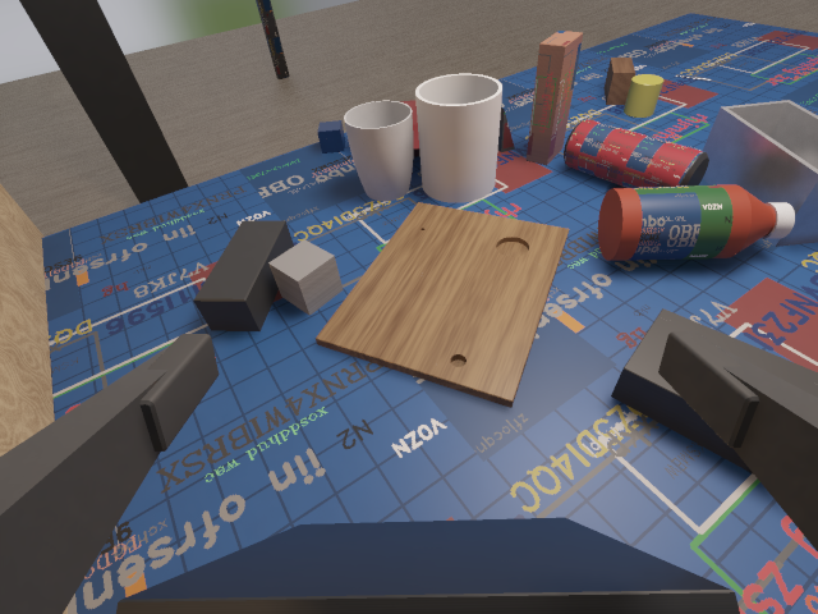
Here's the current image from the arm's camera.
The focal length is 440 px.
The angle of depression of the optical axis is 45 deg.
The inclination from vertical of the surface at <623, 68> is 88 deg.
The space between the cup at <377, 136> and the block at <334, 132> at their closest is 9 centimeters.
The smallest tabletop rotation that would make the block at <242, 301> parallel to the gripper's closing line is 84 deg.
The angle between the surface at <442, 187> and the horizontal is 89 deg.
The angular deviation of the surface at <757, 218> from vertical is 34 deg.
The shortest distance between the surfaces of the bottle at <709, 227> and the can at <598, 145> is 3 centimeters.
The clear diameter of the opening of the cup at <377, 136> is 7 centimeters.
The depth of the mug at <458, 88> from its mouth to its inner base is 10 centimeters.
